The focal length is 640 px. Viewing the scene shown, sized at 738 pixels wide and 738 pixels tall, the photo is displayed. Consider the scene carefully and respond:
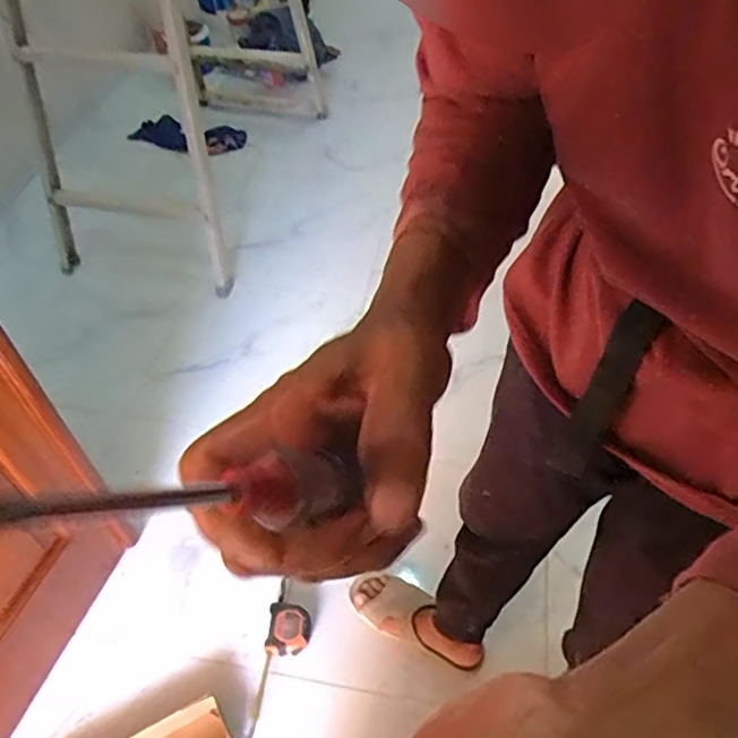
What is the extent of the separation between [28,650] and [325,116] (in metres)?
1.89

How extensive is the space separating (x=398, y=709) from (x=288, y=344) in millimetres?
935

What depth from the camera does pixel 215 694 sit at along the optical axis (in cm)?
110.4

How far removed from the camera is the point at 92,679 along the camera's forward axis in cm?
117.4

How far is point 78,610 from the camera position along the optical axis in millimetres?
1201

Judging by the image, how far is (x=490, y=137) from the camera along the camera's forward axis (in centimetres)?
37.3

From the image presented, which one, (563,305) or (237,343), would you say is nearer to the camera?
(563,305)

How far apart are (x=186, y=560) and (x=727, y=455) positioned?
1.10 meters

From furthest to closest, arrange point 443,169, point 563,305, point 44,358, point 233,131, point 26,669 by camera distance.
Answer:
1. point 233,131
2. point 44,358
3. point 26,669
4. point 563,305
5. point 443,169

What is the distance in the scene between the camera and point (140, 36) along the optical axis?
2.17m

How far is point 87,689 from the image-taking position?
1.16 metres

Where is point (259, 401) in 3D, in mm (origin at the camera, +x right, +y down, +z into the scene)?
(-42, 12, 245)

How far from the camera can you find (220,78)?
88.11 inches

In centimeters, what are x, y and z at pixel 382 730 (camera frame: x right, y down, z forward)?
(2.3, 63.8, 112.7)

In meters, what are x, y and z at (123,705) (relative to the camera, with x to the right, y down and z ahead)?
(-0.443, 0.609, 1.156)

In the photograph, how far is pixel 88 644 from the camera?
1202 mm

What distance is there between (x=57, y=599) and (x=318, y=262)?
43.79 inches

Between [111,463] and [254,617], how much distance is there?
537mm

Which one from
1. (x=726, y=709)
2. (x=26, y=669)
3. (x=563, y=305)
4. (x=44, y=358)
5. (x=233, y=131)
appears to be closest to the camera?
(x=726, y=709)

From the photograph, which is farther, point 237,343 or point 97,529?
point 237,343

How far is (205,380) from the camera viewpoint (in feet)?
5.06

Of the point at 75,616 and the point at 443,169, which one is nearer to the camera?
the point at 443,169

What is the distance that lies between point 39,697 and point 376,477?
1.21 m
